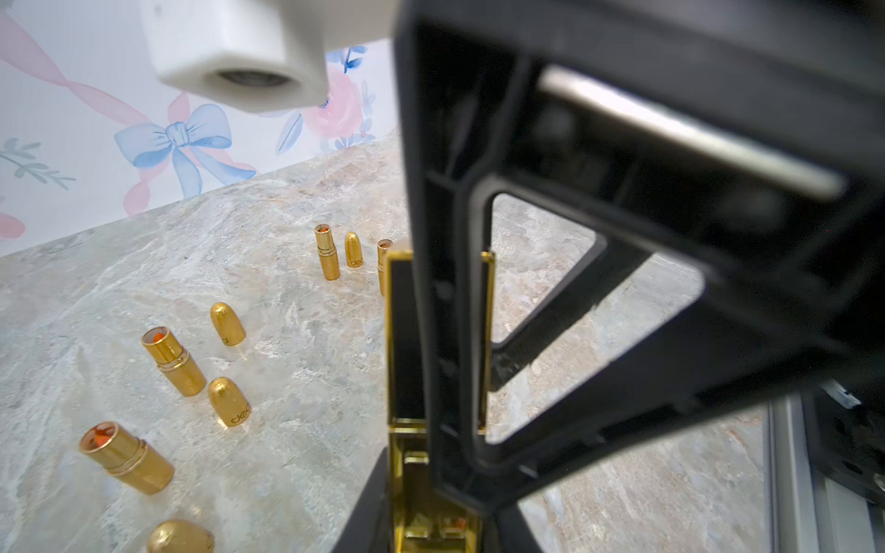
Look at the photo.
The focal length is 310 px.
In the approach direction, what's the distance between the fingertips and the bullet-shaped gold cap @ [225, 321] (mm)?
166 mm.
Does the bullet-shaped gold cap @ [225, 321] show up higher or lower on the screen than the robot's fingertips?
Higher.
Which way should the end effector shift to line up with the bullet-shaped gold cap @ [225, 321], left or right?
Left.
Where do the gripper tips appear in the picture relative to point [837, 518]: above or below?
Above.
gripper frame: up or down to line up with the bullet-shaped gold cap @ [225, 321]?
Down.
